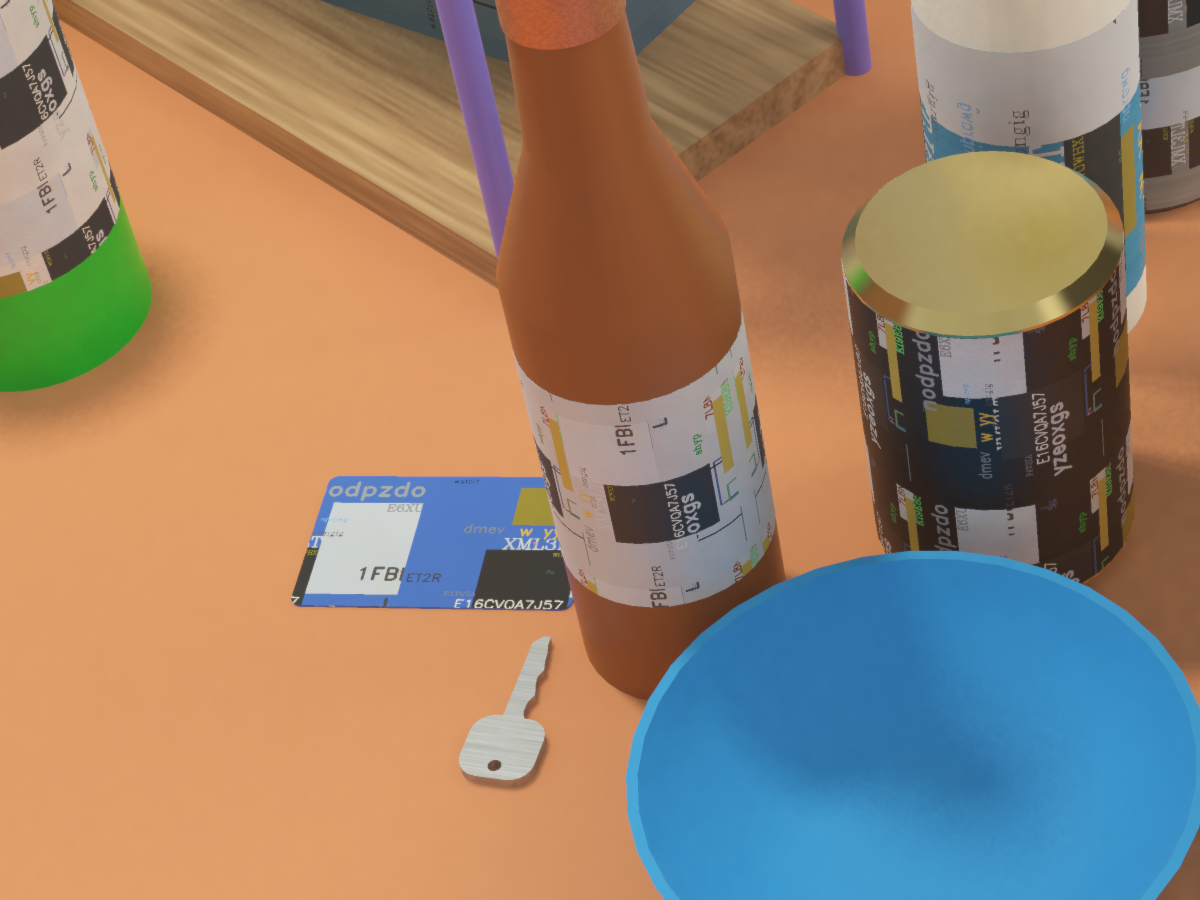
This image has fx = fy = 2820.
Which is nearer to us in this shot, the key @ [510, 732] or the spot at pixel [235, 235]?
the key @ [510, 732]
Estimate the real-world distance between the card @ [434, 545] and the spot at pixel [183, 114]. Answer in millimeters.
257 mm
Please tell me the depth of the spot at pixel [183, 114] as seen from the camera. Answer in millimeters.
1027 mm
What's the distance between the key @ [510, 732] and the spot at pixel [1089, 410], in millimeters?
182 mm
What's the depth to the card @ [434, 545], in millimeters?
846 mm
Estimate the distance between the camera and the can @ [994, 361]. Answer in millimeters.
724 mm
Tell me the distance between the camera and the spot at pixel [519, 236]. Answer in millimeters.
694 mm
